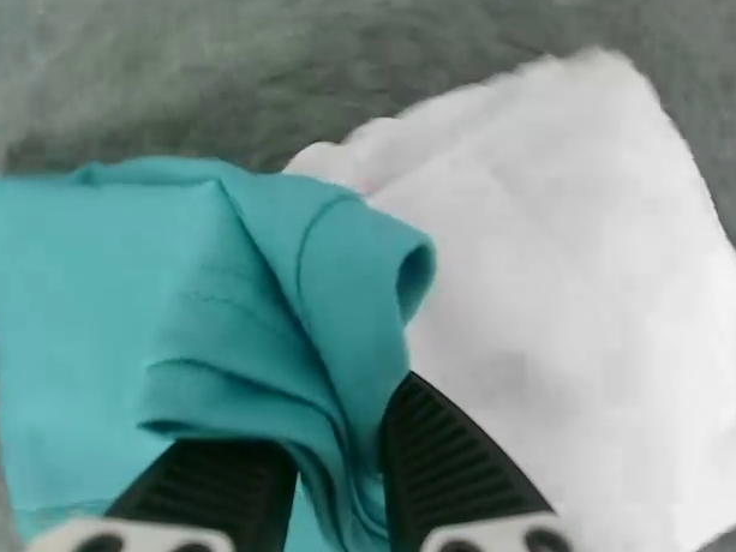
In camera coordinates, the folded white shirt @ x=552, y=262 has a depth of 18 cm.
From where the picture was taken, the spot at pixel x=708, y=65 is about 17 cm away.
Relative to the camera, the spot at pixel x=425, y=15 sits at a depth of 17 cm.
Comparing the spot at pixel x=174, y=508 with the spot at pixel x=626, y=156, the nearer to the camera is the spot at pixel x=174, y=508.
The estimated depth of the spot at pixel x=318, y=406 from the camera is 11 cm.
The scene depth at the spot at pixel x=201, y=137 is 18 cm.
